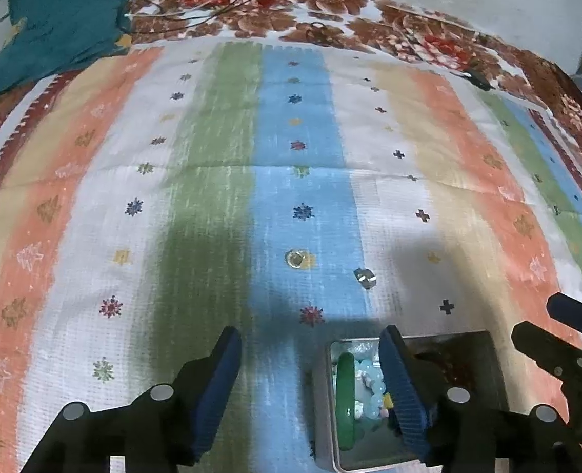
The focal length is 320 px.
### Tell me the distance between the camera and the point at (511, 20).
70.2 centimetres

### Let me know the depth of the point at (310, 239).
32.3 centimetres

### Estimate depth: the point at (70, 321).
23.5 centimetres

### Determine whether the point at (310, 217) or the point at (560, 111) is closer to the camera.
the point at (310, 217)

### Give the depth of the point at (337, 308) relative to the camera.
28.4 centimetres

